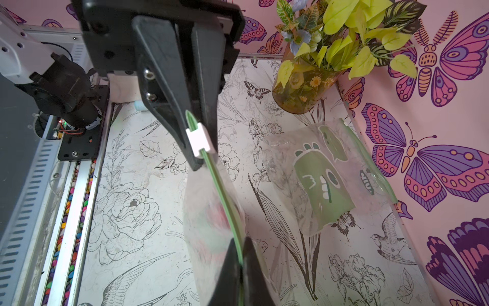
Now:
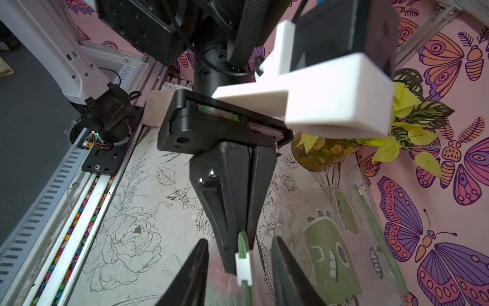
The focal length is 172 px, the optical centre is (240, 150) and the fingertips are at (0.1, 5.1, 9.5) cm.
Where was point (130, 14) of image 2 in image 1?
out of view
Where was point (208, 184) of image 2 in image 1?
[159, 98]
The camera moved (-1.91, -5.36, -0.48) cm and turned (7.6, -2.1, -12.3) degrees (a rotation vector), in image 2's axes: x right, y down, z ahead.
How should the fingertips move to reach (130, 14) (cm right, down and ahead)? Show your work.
In image 1: out of view, so can't triangulate
Depth by eye ≈ 13.5 cm
Right of the camera ≈ -8.7 cm
Down from the camera ≈ -10.0 cm
From the fingertips = (right, down, depth) - fingertips = (-8.7, -10.0, 13.5) - (0.1, 5.1, 9.5) = (-8.8, -15.1, 4.0) cm
Would the fingertips close on that exact spot? no
